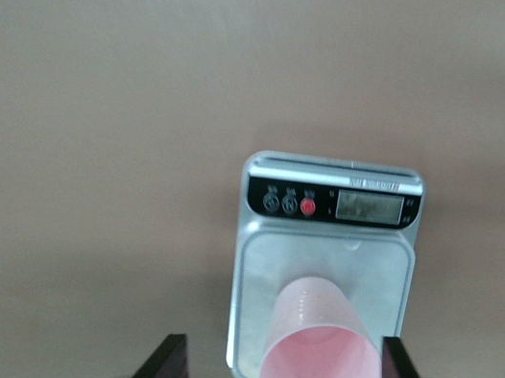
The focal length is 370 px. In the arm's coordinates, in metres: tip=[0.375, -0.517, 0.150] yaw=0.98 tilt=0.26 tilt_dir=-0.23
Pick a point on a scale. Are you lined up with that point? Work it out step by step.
Scale: pixel (338, 222)
Where the gripper would land: (277, 233)
Gap right in the image: about 0.049 m
Gap up in the image: about 0.002 m
Image right, in the arm's axes = (cos(yaw), sin(yaw)) = (cos(0.98), sin(0.98)) = (0.557, 0.830)
Image up, in the arm's axes = (-sin(yaw), cos(yaw)) = (-0.830, 0.557)
Move = gap right * image right + gap up * image up = 0.049 * (0.557, 0.830) + 0.002 * (-0.830, 0.557) = (0.026, 0.042) m
Goal = tip + move = (0.375, -0.517) + (0.026, 0.042) = (0.401, -0.475) m
Length of the move = sqrt(0.026^2 + 0.042^2) = 0.049 m
Lined up (within 0.02 m)? 0.049 >= 0.02, so no
